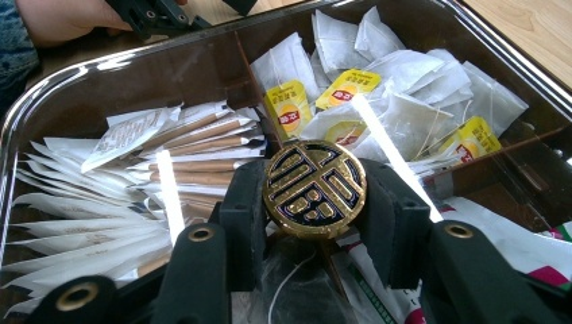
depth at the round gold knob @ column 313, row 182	0.091m
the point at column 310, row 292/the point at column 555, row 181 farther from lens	the point at column 555, row 181
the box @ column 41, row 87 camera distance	0.151m
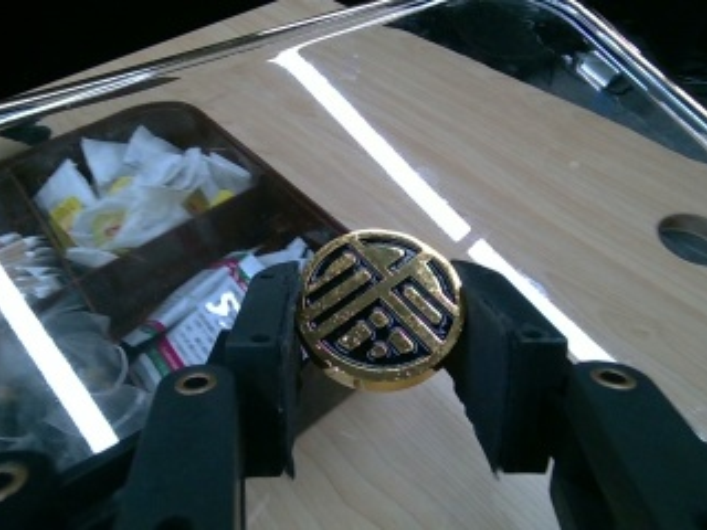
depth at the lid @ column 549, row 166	0.386m
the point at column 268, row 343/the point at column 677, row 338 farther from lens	the point at column 677, row 338
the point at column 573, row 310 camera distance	0.296m
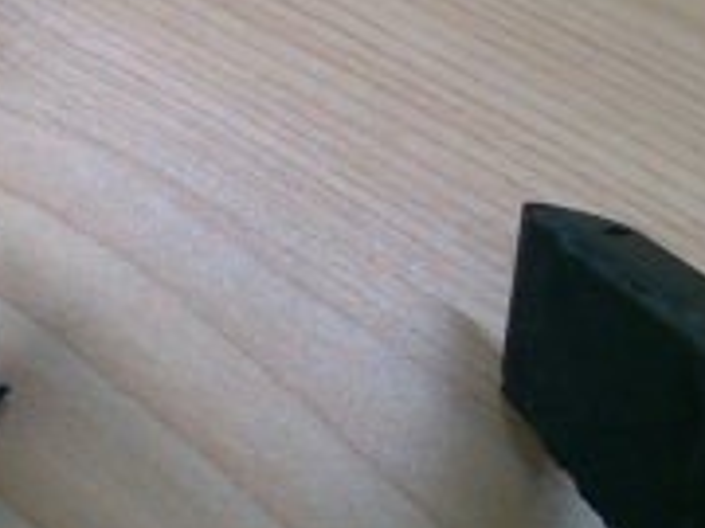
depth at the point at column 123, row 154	0.117m
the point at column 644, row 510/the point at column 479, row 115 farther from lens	the point at column 479, row 115
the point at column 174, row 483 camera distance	0.098m
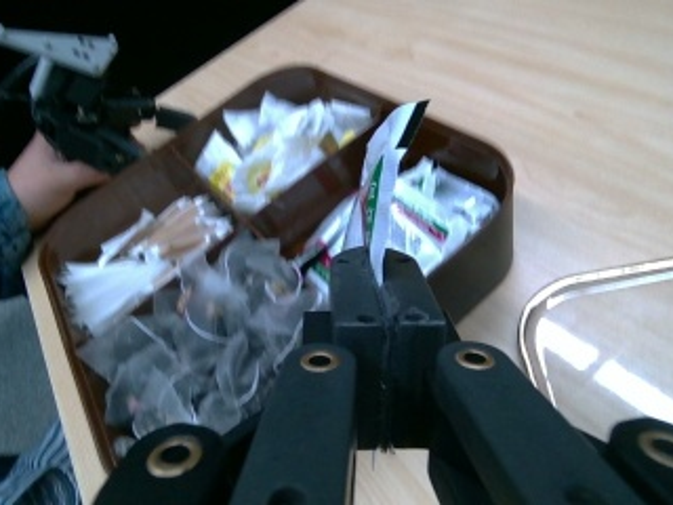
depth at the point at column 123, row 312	0.275m
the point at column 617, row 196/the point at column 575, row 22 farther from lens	the point at column 575, row 22
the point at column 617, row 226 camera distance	0.271m
